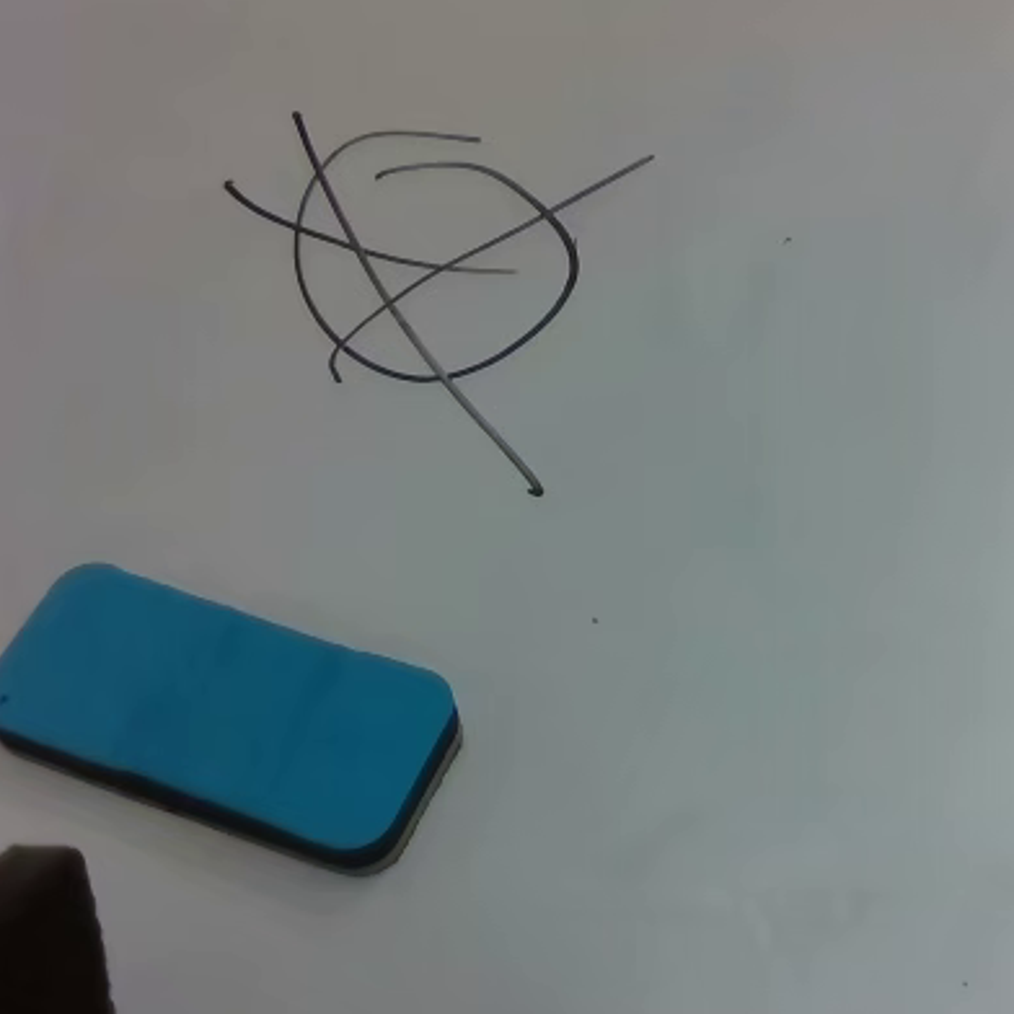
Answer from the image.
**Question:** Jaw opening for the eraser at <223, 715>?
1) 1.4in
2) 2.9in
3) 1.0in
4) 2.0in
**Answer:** 4) 2.0in

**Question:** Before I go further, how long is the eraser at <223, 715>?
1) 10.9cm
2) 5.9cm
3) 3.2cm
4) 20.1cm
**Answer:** 1) 10.9cm

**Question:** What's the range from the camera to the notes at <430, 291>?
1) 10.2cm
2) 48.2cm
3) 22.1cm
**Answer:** 2) 48.2cm

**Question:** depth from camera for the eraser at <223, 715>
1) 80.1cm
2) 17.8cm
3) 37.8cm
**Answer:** 3) 37.8cm

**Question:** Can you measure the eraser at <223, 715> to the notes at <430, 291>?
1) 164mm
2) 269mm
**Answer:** 1) 164mm

